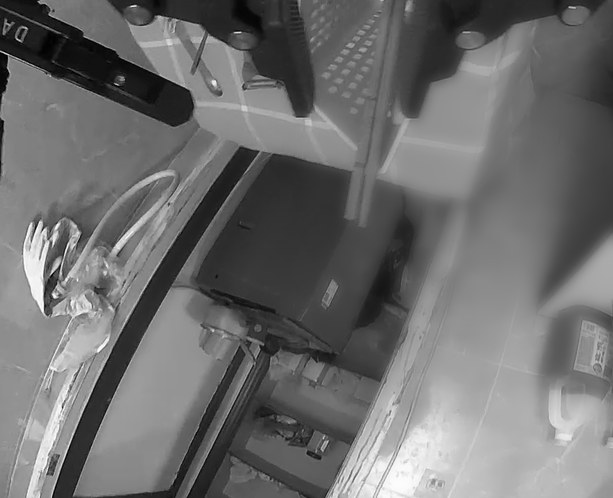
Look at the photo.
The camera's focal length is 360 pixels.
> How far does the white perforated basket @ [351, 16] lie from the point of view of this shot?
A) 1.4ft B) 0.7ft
B) 0.7ft
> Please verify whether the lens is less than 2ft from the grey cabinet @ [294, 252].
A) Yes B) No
B) No
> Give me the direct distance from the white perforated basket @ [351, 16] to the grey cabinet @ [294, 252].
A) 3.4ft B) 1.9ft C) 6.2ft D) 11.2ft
A) 3.4ft
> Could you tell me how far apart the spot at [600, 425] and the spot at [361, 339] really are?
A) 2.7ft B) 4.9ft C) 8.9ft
B) 4.9ft
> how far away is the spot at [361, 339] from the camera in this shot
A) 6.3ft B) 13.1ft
A) 6.3ft
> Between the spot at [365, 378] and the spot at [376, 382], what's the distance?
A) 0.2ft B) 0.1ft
A) 0.2ft
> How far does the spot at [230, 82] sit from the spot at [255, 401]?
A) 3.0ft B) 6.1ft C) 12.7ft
B) 6.1ft
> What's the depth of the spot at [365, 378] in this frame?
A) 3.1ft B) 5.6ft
B) 5.6ft
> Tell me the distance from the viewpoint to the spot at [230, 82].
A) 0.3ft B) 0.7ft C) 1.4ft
C) 1.4ft
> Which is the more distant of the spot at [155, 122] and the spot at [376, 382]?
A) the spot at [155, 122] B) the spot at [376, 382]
B) the spot at [376, 382]
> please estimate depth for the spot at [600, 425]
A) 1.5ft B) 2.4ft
A) 1.5ft
